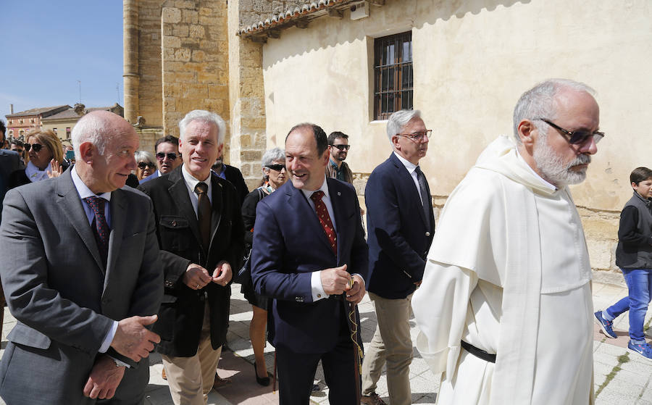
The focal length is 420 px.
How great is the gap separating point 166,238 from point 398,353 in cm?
177

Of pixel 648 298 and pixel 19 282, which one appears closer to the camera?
pixel 19 282

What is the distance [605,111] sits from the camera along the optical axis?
6219 millimetres

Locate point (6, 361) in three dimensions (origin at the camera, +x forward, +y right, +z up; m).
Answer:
(1.78, -1.36, -0.68)

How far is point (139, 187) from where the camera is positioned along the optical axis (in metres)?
2.84

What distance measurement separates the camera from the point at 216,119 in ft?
9.79

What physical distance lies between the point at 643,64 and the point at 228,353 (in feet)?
22.1

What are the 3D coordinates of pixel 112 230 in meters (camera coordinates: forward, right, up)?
(1.96, -1.00, -0.13)

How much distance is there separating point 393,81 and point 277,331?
25.7ft

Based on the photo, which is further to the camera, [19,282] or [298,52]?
[298,52]

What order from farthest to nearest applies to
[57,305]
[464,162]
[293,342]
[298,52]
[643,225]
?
1. [298,52]
2. [464,162]
3. [643,225]
4. [293,342]
5. [57,305]

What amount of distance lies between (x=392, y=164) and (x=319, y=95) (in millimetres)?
7569

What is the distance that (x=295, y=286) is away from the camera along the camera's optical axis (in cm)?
219

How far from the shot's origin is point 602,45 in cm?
622

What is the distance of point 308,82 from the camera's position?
10602mm

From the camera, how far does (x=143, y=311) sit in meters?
2.07

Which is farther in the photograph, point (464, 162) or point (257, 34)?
point (257, 34)

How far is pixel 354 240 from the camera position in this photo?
2.69 meters

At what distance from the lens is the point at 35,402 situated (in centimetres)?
172

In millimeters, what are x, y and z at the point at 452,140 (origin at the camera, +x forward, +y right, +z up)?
(8023, 2430, 1183)

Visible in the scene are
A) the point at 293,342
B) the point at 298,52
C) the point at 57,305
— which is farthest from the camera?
the point at 298,52

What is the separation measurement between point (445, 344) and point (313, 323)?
2.56 ft

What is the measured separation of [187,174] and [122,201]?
0.81 meters
